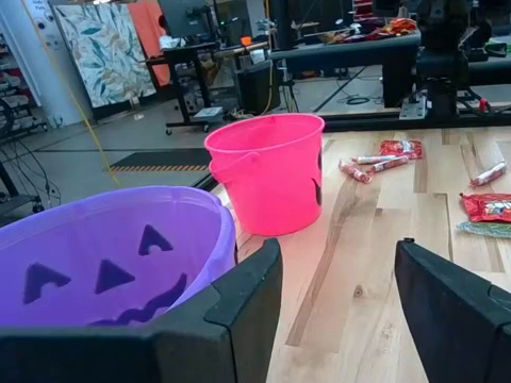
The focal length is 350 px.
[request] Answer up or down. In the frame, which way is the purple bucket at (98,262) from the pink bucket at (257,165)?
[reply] down
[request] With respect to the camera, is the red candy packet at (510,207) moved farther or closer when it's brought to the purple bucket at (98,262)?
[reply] closer
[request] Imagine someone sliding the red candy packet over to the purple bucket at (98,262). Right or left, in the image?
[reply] left
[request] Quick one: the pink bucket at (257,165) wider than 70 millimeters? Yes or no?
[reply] yes
